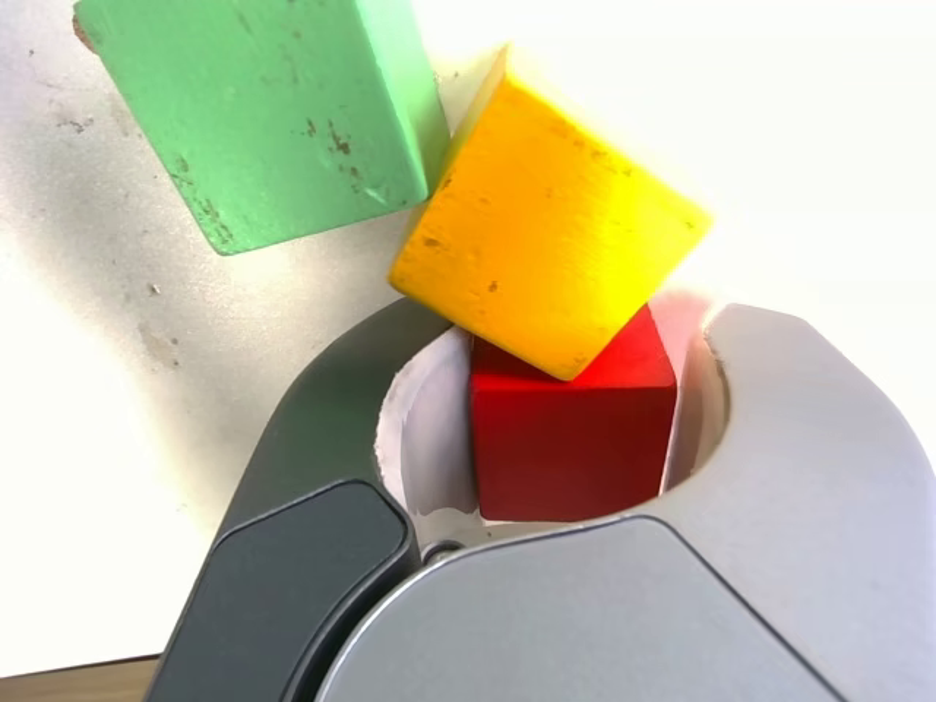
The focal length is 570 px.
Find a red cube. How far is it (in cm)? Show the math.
Position in the image: (574, 432)
Edges: (472, 441), (674, 401)
Size in pixels = sqrt((674 - 472)^2 + (441 - 401)^2) = 206 px
Physical size: about 4.0 cm
Distance = focal length * physical size / size in pixels = 570 * 4.0 / 206 = 11.1 cm
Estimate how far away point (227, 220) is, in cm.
9.5
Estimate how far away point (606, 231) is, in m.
0.09
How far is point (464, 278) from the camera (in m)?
0.10
